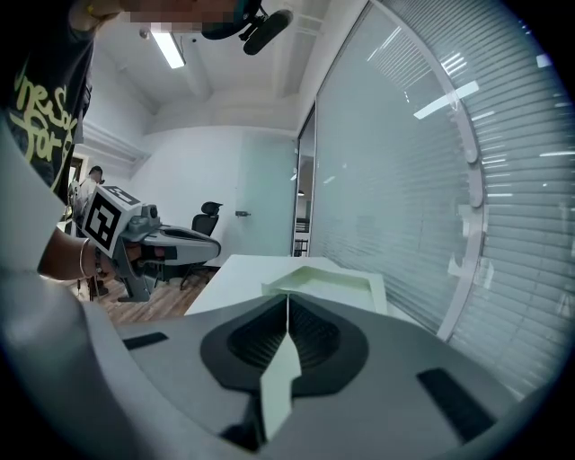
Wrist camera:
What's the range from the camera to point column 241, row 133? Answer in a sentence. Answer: I'd estimate 1.86 metres.
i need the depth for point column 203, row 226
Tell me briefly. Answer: Somewhere near 1.36 metres.
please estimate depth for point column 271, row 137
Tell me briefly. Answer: 1.93 metres or so.
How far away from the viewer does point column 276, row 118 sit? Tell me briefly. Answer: Depth: 1.96 metres.
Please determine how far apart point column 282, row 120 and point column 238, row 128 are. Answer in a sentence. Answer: I'd say 0.75 metres.
